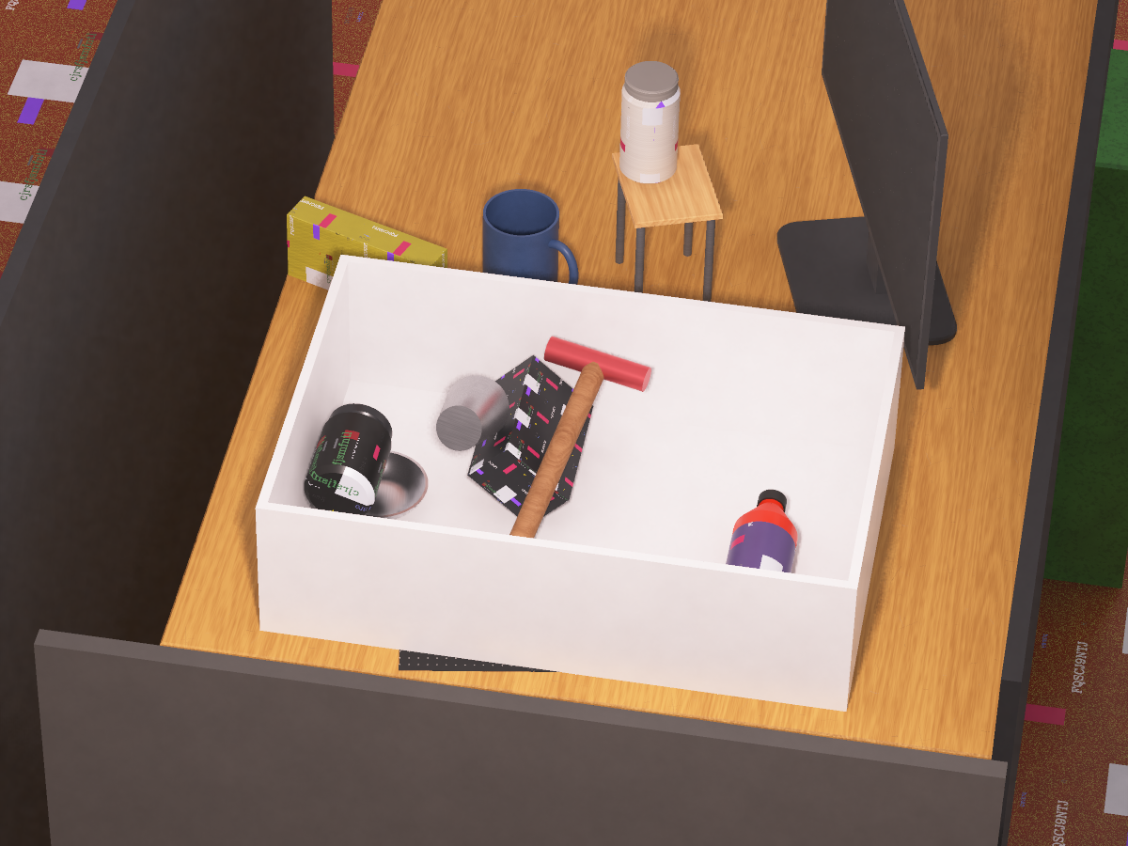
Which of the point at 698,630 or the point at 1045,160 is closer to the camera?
the point at 698,630

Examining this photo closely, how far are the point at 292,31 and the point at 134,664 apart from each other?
84.34 inches

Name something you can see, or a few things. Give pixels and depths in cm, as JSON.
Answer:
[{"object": "box", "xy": [526, 437], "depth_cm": 458.7}, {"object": "jar", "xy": [650, 122], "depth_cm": 475.7}]

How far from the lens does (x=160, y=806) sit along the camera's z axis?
4096mm

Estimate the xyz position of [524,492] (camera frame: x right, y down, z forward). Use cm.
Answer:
(-4.0, 7.1, 459.0)

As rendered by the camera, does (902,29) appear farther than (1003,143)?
No

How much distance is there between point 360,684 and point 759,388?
0.879 meters

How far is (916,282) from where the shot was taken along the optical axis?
4.621 metres

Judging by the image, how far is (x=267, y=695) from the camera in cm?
397.3

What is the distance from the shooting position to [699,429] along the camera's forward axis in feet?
15.553

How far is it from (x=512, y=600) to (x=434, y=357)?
422 millimetres

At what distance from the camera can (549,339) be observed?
182.45 inches

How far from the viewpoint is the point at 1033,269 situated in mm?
4954

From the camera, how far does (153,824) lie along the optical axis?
4.114m

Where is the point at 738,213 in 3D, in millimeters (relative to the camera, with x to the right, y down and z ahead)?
(197, -236, 5018)

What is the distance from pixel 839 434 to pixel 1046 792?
3.513 ft

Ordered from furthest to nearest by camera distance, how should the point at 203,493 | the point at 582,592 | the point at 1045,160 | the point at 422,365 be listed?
1. the point at 203,493
2. the point at 1045,160
3. the point at 422,365
4. the point at 582,592

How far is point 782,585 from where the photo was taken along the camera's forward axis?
4335 mm
